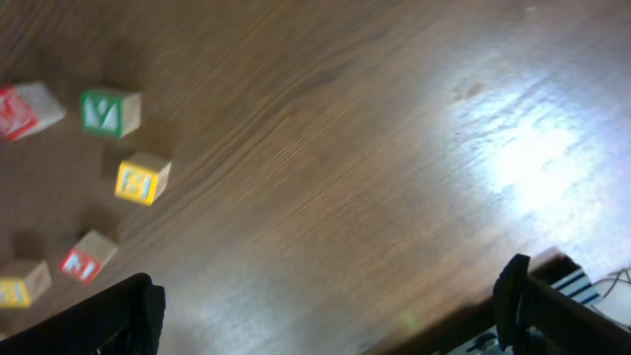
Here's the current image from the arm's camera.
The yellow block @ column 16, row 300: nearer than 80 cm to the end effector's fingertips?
yes
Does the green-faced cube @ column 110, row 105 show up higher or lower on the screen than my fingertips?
In the picture, the green-faced cube @ column 110, row 105 appears higher than the fingertips.
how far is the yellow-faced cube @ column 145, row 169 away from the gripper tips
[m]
Approximately 0.219 m.
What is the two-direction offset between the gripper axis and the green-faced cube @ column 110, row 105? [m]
The gripper should go 0.152 m left and 0.022 m up.
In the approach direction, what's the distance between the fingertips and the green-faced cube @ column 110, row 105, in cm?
The green-faced cube @ column 110, row 105: 16.5 cm.
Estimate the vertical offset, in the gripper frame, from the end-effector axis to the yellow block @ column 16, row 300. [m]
The TCP, moving up or down in the gripper's frame to center on the yellow block @ column 16, row 300, needs to go 0.163 m down.
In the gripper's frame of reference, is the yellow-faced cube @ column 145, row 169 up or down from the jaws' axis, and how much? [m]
Shift 0.031 m down.
